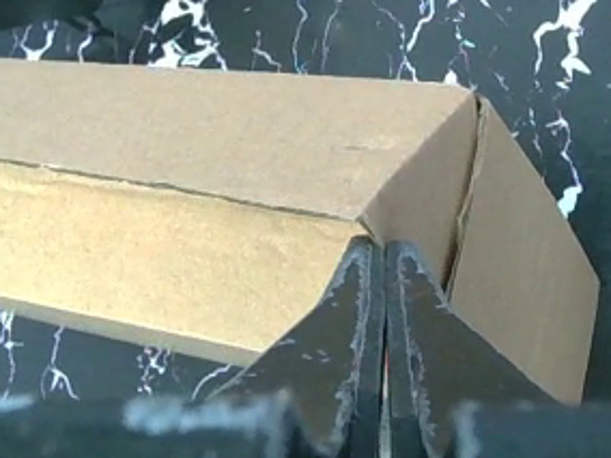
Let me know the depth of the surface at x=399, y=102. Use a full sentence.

The distance from the camera to the surface at x=399, y=102 comes out to 18 cm.

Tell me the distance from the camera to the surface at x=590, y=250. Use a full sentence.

From where the picture was taken, the surface at x=590, y=250 is about 34 cm away.

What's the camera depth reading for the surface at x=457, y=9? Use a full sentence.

The distance between the lens and the surface at x=457, y=9 is 39 cm.

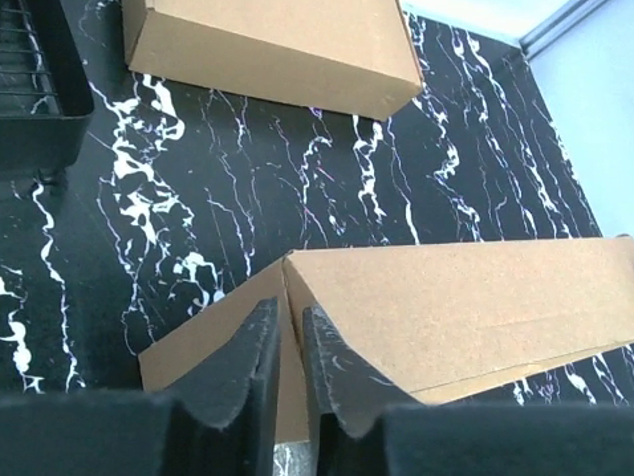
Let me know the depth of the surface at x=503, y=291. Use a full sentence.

The distance from the camera to the surface at x=503, y=291 comes out to 22 cm.

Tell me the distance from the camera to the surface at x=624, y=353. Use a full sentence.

From where the picture was taken, the surface at x=624, y=353 is about 61 cm away.

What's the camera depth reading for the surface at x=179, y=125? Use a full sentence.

The distance between the lens and the surface at x=179, y=125 is 40 cm.

